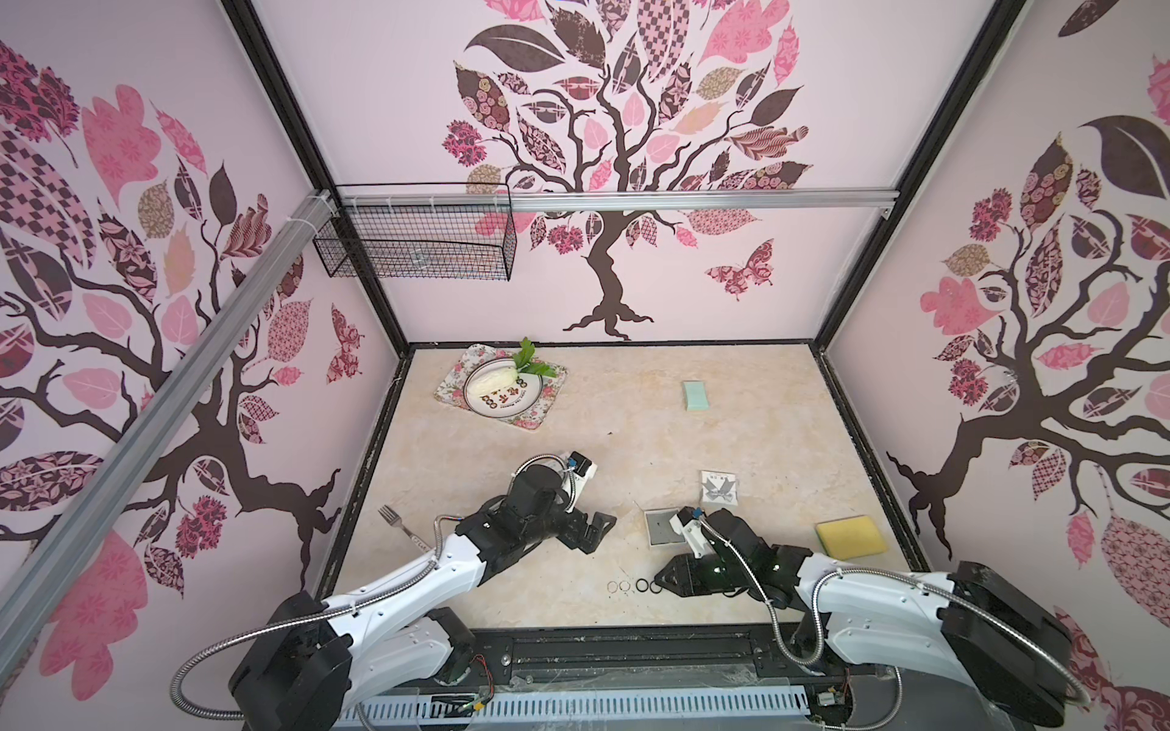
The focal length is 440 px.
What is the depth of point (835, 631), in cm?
62.9
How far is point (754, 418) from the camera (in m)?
1.089
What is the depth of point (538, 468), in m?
0.664
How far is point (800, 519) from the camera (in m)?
0.910
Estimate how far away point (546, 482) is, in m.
0.638
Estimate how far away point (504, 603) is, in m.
0.817
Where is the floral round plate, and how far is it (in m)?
(495, 388), 1.096 m
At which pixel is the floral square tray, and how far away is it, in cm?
(487, 381), 108.2 cm
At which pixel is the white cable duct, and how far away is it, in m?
(629, 705), 0.713 m
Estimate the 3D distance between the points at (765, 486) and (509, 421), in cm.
60.1
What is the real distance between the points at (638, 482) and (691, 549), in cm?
22.5
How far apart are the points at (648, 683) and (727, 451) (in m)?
0.495
